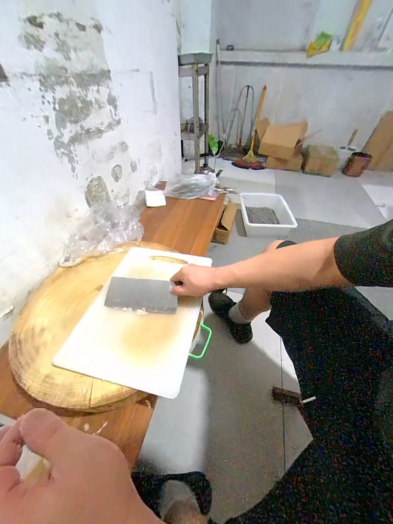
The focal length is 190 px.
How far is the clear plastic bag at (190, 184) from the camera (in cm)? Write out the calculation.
Opposite edges: (164, 188), (216, 184)
True size ≈ 27.6 cm
Size in the image = sqrt((216 - 164)^2 + (188 - 184)^2) = 52 px
Depth = focal length * true size / size in the image = 190 * 27.6 / 52 = 100.8 cm
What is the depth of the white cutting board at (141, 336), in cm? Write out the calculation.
Opposite edges: (153, 249), (116, 384)
True size ≈ 36.3 cm
Size in the image = sqrt((153 - 116)^2 + (384 - 249)^2) = 140 px
Depth = focal length * true size / size in the image = 190 * 36.3 / 140 = 49.3 cm
